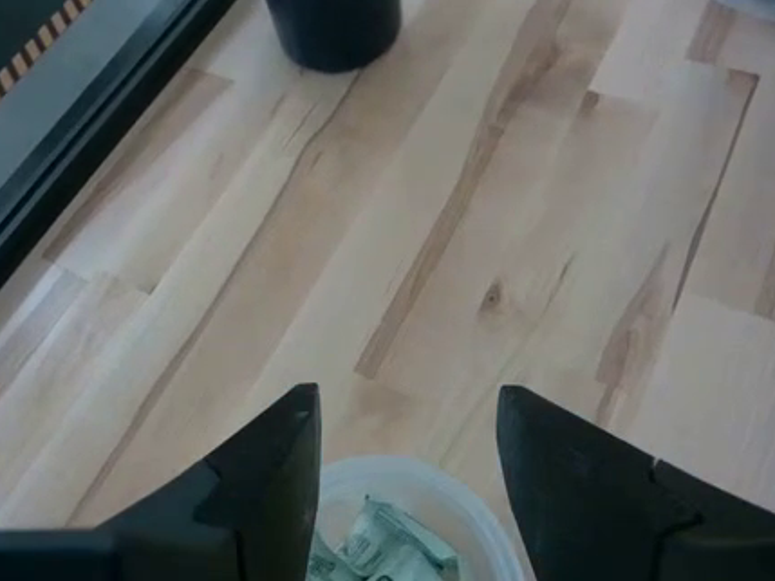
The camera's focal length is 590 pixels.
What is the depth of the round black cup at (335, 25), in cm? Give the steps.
True size ≈ 8.3 cm
Opposite edges: (275, 25), (400, 25)
Size in pixels = 400 - 275 = 125 px
Distance = focal length · true size / size in pixels = 590 · 8.3 / 125 = 39.2 cm
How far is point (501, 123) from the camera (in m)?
0.36
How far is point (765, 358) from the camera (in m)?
0.27
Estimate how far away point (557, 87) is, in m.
0.36
